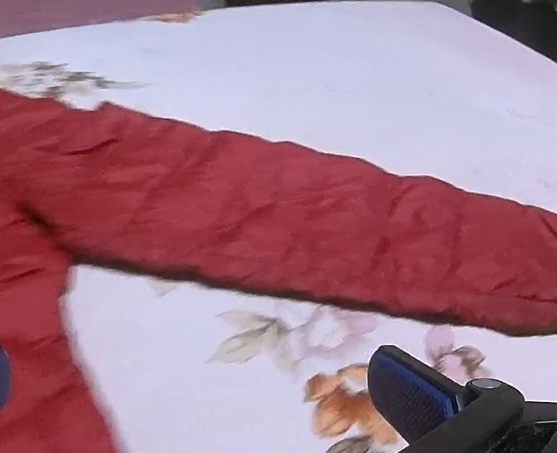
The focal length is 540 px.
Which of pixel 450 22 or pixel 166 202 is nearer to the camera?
pixel 166 202

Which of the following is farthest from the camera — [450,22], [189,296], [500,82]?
[450,22]

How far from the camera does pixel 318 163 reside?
437 mm

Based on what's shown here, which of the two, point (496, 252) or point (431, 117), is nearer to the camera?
point (496, 252)

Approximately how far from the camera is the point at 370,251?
366 mm

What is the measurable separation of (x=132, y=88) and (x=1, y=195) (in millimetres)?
219

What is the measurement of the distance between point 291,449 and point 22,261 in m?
0.194

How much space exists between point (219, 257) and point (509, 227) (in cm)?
21.8

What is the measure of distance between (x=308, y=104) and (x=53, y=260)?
13.16 inches

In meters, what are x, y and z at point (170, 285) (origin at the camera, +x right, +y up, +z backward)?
(-0.066, -0.036, -0.331)

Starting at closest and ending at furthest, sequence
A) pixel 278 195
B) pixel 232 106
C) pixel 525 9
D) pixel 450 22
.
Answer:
pixel 278 195 < pixel 232 106 < pixel 450 22 < pixel 525 9

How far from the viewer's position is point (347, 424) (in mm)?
272

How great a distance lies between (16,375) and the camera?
25.0 centimetres

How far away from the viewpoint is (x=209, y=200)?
383mm

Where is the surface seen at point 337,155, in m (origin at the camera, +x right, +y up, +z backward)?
(0.049, 0.059, -0.452)

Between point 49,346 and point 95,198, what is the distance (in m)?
0.128

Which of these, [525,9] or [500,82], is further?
[525,9]

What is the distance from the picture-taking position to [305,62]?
2.099 feet

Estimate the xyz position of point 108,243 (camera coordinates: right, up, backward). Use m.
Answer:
(-0.107, -0.011, -0.336)

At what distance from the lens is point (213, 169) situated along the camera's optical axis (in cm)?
41.2

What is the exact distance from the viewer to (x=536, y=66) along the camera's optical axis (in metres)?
0.721

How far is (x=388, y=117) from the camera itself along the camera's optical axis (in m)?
0.557

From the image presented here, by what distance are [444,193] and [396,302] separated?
12.8 cm
